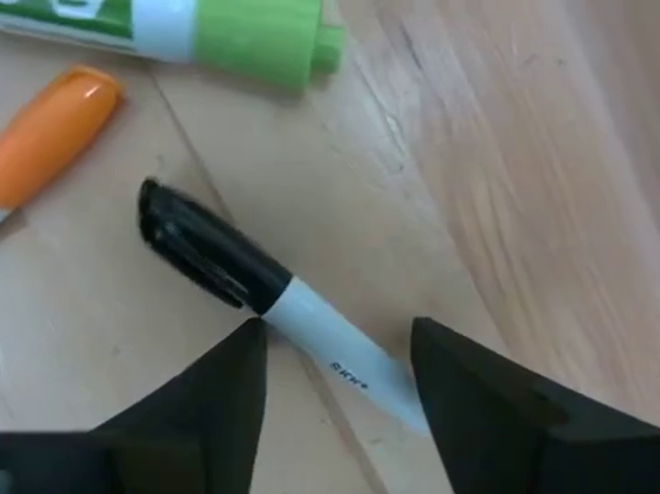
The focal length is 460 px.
From the end effector fingertips to the orange-capped marker at 52,130 it is 78 millimetres.
Taken left-right from the claw, the green marker at 264,39 is located 16 millimetres left.
In this image, the depth of the green marker at 264,39 is roughly 86 millimetres.
